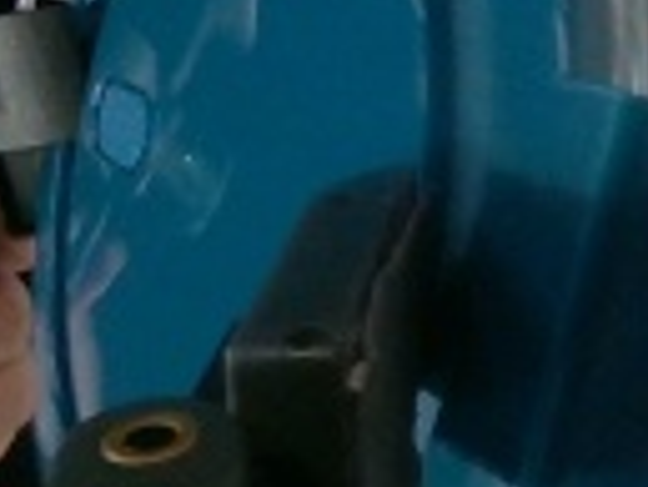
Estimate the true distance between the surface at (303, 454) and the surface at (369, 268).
0.6in or so.
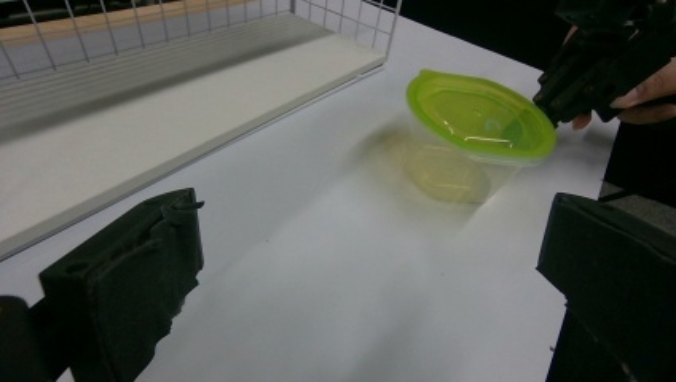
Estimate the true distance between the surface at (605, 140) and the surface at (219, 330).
16.2in or so.
